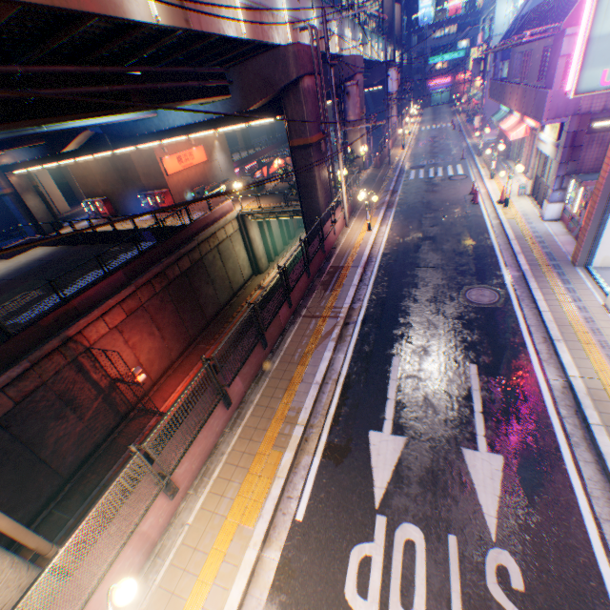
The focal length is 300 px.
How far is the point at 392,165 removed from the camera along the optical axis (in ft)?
100

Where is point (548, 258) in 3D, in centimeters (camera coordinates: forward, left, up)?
(1212, -967, 184)

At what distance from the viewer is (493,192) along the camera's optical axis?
759 inches

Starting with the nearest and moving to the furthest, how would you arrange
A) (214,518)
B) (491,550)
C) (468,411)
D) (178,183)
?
1. (491,550)
2. (214,518)
3. (468,411)
4. (178,183)

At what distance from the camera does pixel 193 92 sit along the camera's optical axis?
14344 millimetres

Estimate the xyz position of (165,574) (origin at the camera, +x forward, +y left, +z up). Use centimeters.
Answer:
(582, 266, -513)

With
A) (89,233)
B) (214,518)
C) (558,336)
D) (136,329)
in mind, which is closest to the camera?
(214,518)

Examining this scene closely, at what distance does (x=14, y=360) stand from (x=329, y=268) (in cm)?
1398

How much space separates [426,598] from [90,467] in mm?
16586

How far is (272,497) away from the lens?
6.62m

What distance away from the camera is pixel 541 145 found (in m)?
15.3

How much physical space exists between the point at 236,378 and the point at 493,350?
24.9ft

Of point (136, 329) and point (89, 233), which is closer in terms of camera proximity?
point (136, 329)

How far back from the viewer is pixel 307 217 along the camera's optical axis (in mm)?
20453

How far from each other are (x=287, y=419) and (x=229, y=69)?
17.9 meters

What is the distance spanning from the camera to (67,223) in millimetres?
36750

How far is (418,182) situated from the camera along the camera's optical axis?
81.0ft

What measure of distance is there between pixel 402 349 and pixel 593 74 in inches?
343

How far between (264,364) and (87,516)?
5.84m

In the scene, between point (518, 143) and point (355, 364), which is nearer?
point (355, 364)

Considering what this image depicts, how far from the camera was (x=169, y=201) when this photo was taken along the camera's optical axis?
30.0 meters

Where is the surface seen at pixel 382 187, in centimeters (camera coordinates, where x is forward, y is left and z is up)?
(2472, -630, 954)

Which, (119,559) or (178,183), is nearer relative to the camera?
(119,559)
